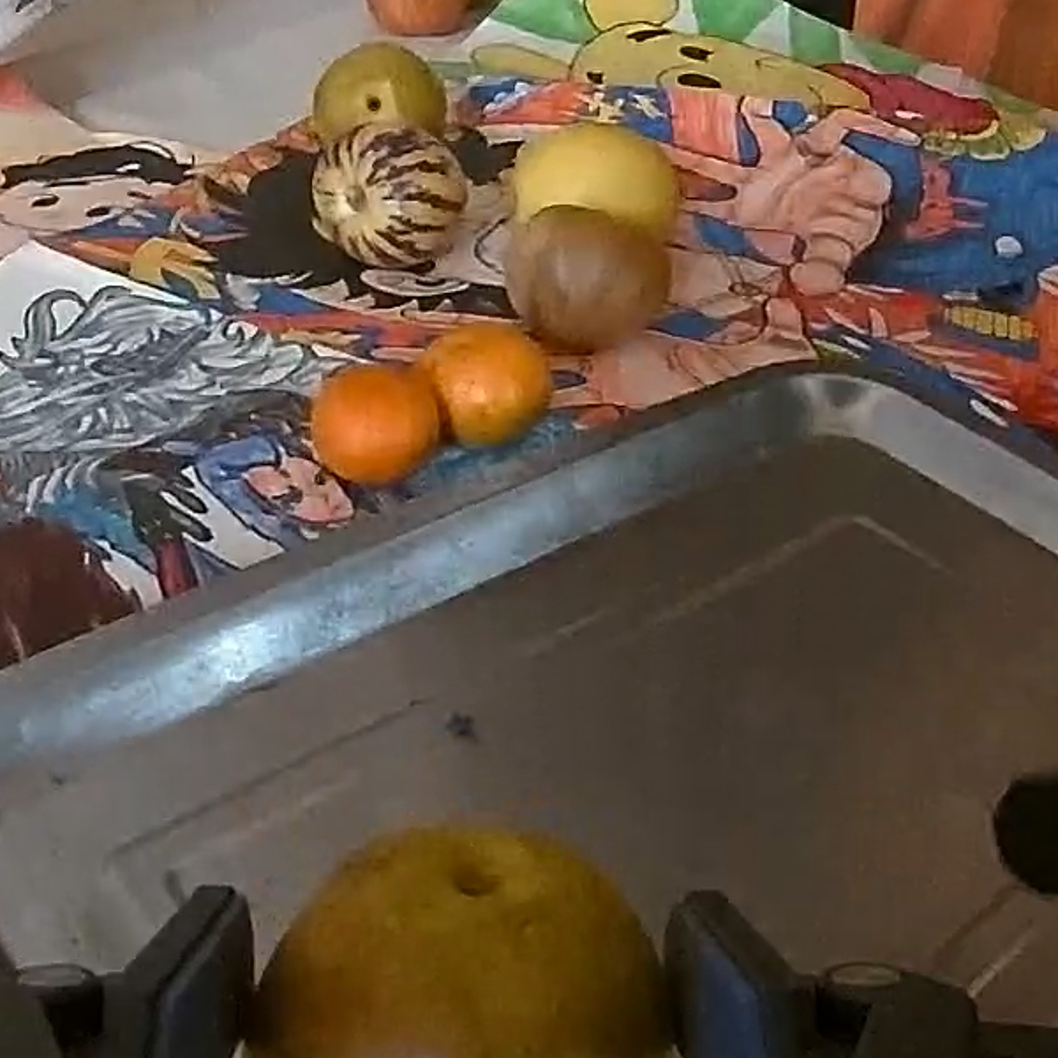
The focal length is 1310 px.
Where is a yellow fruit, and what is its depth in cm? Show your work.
Pixel: (593, 175)
Endpoints: (513, 164), (679, 189)
Apparent size = sqrt((679 - 513)^2 + (189 - 164)^2) = 168 px
Real size: about 5.8 cm
Depth = focal length * real size / apparent size = 1310 * 5.8 / 168 = 45.2 cm
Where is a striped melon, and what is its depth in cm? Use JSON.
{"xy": [390, 187], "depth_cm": 41.8}
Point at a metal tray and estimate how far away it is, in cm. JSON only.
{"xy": [801, 457], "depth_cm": 35.3}
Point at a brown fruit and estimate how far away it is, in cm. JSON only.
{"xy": [589, 275], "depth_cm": 38.4}
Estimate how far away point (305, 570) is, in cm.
28.3
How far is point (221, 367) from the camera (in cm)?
38.2
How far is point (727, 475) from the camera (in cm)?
34.3
